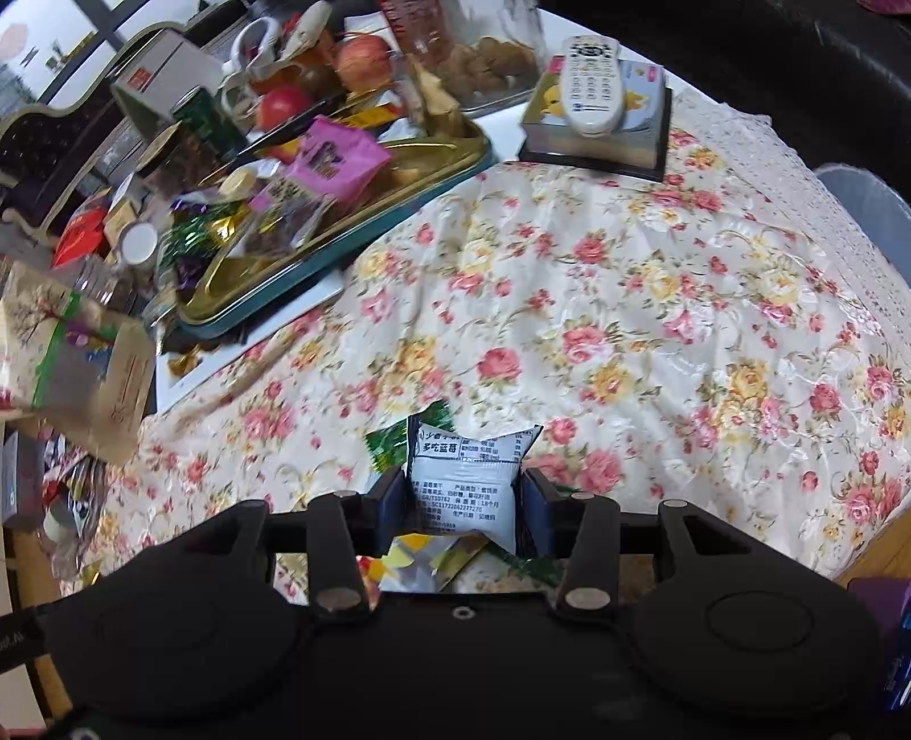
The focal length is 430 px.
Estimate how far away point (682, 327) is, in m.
0.249
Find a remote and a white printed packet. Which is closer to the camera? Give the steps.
Remote: pixel (590, 78), depth ≈ 26.8 cm
White printed packet: pixel (463, 479), depth ≈ 13.3 cm
Depths: 13.3 < 26.8
Closer: white printed packet
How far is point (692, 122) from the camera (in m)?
0.300
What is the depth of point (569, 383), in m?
0.256
